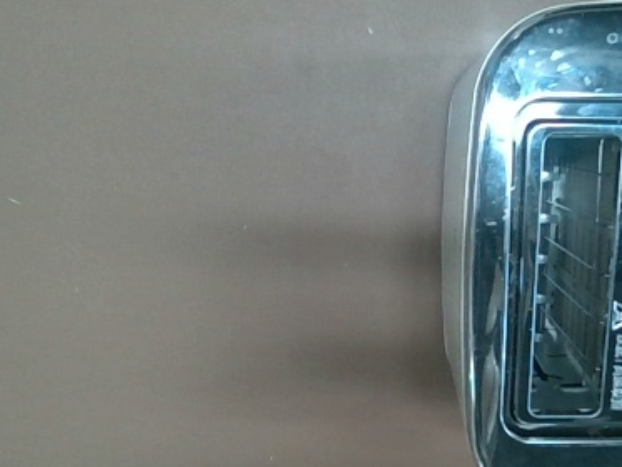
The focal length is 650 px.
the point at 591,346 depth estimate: 32.1cm.
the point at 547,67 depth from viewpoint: 28.4cm.
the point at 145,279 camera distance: 51.5cm.
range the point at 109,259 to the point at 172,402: 12.4cm.
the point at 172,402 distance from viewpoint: 52.9cm.
